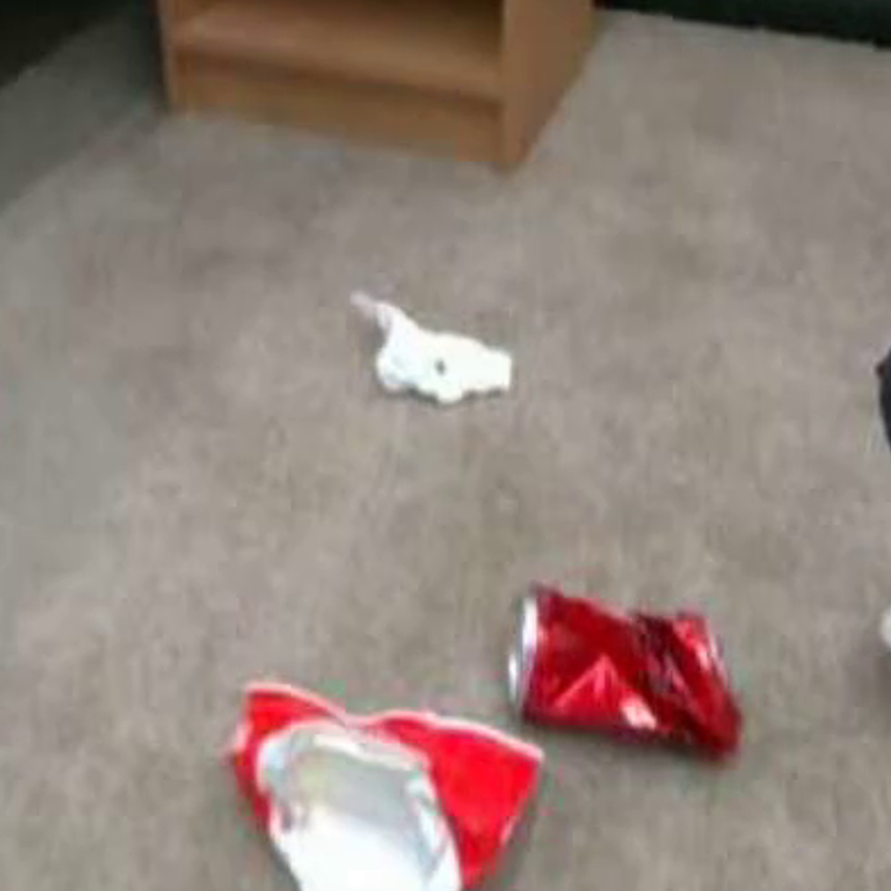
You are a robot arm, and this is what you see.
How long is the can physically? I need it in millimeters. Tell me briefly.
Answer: It's about 113 mm long.
